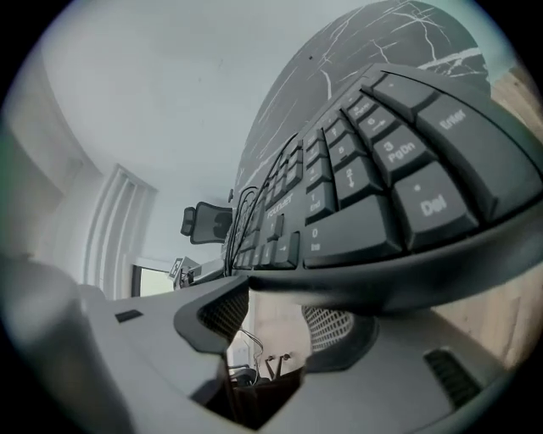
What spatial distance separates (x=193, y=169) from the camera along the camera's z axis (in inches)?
44.46

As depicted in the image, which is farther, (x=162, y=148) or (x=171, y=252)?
(x=171, y=252)

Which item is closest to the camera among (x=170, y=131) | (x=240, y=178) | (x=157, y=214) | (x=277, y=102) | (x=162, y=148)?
(x=277, y=102)

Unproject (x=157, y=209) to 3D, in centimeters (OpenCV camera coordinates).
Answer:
(-162.6, -7.7, 143.0)

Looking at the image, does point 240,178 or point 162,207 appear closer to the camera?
point 240,178

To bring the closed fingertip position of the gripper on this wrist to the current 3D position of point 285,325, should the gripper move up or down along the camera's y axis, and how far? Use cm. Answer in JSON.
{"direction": "down", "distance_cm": 113.1}

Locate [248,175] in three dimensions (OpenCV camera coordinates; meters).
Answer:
(-0.085, -0.134, 0.411)

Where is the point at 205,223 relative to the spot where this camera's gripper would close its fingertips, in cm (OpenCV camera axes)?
(-83.0, 4.6, 136.2)

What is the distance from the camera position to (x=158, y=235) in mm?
1388

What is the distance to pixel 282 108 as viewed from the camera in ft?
0.914

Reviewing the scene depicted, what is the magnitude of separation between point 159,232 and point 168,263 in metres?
0.434

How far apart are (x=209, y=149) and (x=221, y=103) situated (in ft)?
1.371

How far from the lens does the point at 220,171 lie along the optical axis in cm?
117.7

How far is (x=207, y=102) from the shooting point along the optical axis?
0.545 m

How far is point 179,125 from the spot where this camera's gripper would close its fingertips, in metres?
1.081

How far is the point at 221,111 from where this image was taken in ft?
2.004

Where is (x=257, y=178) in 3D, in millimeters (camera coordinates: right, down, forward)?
(-41, -94, 317)

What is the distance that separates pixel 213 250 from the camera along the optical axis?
1739 mm

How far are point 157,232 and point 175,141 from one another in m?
1.310

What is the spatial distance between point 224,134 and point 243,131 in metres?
0.144

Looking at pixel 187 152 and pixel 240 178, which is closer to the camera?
pixel 240 178

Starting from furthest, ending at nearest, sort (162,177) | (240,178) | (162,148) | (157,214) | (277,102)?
1. (157,214)
2. (162,177)
3. (162,148)
4. (240,178)
5. (277,102)

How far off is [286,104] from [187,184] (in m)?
1.575

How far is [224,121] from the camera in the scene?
0.679 meters

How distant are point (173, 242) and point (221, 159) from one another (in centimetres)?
133.5

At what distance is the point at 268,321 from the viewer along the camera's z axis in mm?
1370
